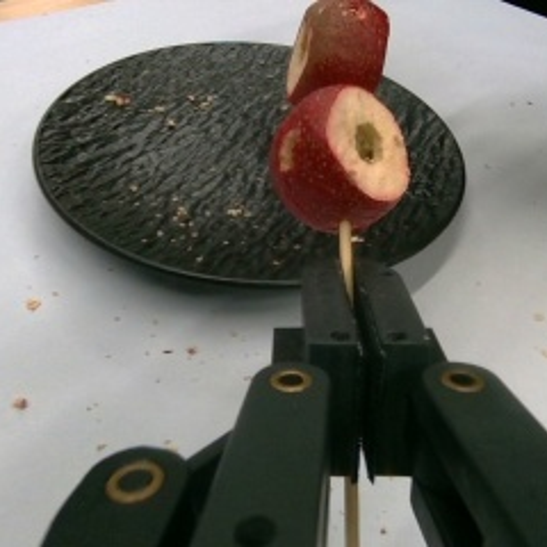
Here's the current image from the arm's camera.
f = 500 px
the red hollowed fruit slice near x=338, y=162 is the destination; in depth from the camera, the black plate near x=153, y=165 goes closer
Which way the black plate near x=153, y=165 moves to reach the red hollowed fruit slice, left or right in the image: right.
